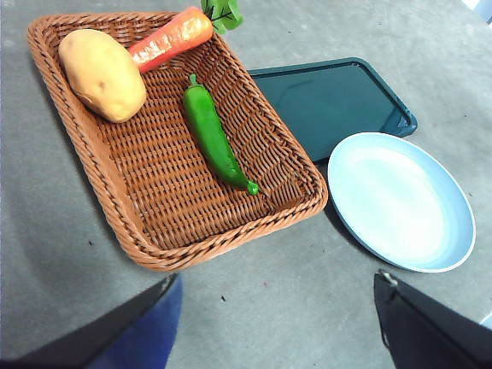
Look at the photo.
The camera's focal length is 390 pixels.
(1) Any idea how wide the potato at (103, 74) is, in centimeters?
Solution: 5.9 centimeters.
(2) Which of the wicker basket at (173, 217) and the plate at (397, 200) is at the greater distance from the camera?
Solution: The plate.
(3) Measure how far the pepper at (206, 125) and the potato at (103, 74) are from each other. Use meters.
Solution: 0.101 meters.
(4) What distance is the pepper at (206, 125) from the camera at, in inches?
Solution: 15.6 inches.
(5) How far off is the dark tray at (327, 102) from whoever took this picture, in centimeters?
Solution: 55.0 centimeters.
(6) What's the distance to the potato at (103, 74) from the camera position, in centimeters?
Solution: 35.0 centimeters.
